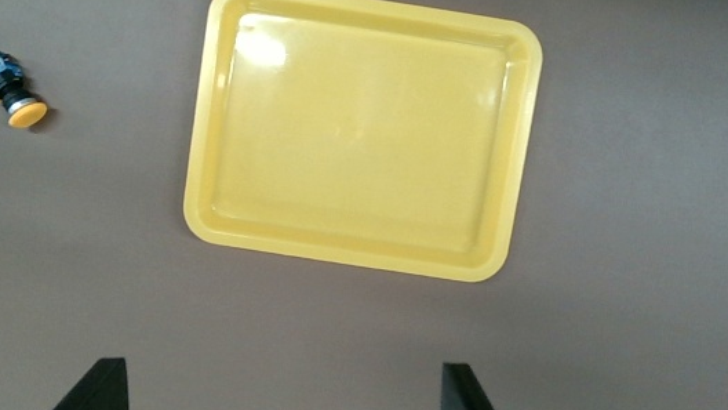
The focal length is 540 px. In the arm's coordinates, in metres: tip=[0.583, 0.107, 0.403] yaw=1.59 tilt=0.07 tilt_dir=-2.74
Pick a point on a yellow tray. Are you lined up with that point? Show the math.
Yellow tray: at (364, 129)
Going straight down, the gripper lands at: (320, 213)
Offset right in the picture ≈ 0.048 m
Offset up in the picture ≈ 0.088 m
Picture right, in the arm's axes = (cos(yaw), sin(yaw)) = (cos(1.59), sin(1.59)) = (-0.019, 1.000)
Picture up, in the arm's axes = (-sin(yaw), cos(yaw)) = (-1.000, -0.019)
Move = offset right · picture right + offset up · picture up = 0.048 · (-0.019, 1.000) + 0.088 · (-1.000, -0.019) = (-0.089, 0.046) m
New position = tip + move = (0.583, 0.107) + (-0.089, 0.046) = (0.494, 0.153) m
Length of the move = √((-0.089)² + 0.046²) = 0.100 m
Lined up (within 0.02 m)? 0.100 ≥ 0.02, so no
